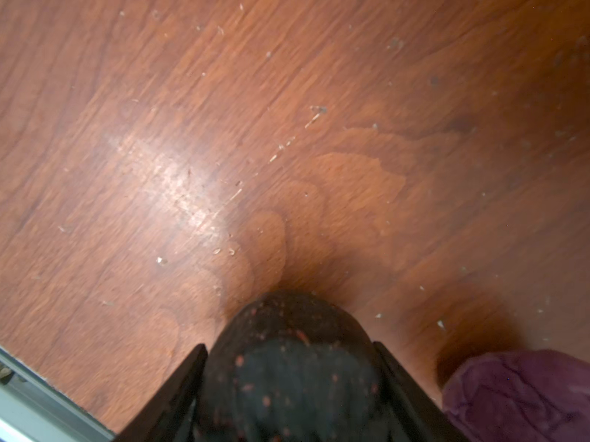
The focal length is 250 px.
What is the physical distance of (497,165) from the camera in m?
0.094

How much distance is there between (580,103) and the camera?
89 millimetres

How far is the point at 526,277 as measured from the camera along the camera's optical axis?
0.107 metres

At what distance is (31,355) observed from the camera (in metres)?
0.115

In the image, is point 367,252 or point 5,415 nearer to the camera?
point 367,252

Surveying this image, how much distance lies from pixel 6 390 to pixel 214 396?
15.5cm

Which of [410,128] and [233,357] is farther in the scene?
[410,128]

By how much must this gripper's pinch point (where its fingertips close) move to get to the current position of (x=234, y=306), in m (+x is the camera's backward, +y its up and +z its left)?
(-0.013, 0.014, 0.023)

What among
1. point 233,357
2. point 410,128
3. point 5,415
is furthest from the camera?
point 5,415

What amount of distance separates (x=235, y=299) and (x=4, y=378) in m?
0.143

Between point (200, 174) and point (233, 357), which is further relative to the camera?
point (200, 174)

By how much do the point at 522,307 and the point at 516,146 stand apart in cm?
6.6

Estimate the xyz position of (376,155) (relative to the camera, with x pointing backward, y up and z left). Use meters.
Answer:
(-0.093, 0.023, -0.030)

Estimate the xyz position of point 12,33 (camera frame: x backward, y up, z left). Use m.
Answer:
(-0.080, 0.060, 0.096)

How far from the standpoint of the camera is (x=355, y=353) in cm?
7.1

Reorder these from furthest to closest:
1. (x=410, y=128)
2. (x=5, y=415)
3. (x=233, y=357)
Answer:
(x=5, y=415)
(x=410, y=128)
(x=233, y=357)

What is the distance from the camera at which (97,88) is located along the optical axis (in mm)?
85

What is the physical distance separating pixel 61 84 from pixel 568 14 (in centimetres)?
17.3

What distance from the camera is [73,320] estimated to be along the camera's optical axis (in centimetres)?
11.0

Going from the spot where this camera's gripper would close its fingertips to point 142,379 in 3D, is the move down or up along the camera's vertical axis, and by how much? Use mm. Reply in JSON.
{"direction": "down", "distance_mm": 23}

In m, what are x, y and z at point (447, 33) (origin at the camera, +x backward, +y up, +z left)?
(-0.082, 0.059, -0.051)

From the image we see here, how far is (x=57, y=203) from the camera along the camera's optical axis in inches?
3.78

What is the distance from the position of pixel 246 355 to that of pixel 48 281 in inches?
4.02

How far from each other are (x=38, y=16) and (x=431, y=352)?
0.195m

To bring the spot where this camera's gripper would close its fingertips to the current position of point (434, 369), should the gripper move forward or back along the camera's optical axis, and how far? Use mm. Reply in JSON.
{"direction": "forward", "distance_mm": 24}

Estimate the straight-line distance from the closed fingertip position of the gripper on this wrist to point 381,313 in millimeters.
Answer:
45

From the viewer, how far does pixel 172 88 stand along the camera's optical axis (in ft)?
0.280
